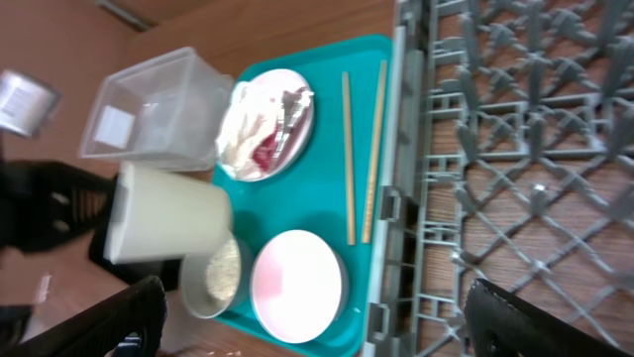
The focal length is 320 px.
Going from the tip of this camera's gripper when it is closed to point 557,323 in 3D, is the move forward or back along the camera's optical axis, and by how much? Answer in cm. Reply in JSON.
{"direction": "back", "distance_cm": 2.9}

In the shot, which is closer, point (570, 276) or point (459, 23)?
point (570, 276)

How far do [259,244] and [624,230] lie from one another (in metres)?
0.39

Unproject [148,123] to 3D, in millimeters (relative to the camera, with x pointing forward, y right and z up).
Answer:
(735, -382, 123)

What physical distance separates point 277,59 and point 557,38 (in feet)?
1.22

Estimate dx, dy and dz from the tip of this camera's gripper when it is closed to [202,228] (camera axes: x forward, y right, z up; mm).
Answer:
(164, -90, -7)

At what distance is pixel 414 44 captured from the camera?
330 mm

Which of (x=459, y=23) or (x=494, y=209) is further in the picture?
(x=459, y=23)

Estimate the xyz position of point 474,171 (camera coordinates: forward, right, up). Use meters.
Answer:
(0.327, 0.163, 0.006)

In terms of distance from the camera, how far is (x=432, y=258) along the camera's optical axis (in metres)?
0.32

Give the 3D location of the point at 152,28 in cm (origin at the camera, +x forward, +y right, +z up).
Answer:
(96.5, -49.1, 45.0)

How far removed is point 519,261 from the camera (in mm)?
286

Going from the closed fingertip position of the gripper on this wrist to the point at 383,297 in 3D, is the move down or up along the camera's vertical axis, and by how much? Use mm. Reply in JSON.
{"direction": "down", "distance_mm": 61}

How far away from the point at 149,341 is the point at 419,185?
286 mm

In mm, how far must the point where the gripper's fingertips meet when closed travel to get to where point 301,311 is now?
284

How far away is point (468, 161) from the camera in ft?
1.06

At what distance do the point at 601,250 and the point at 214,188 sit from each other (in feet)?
1.06

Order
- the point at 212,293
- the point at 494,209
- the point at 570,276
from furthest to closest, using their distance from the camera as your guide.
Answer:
1. the point at 212,293
2. the point at 494,209
3. the point at 570,276

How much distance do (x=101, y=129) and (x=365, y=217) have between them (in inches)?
24.00

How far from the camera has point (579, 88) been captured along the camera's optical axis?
29.5cm

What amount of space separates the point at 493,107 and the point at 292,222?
0.900ft

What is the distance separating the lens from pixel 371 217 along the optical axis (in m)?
0.38

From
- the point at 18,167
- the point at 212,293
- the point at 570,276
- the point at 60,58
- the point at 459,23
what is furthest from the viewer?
the point at 60,58

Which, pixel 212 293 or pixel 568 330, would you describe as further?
pixel 212 293

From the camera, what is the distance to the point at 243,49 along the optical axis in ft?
2.04

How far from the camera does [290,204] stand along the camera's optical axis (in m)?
0.45

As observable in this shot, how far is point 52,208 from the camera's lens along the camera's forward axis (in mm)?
239
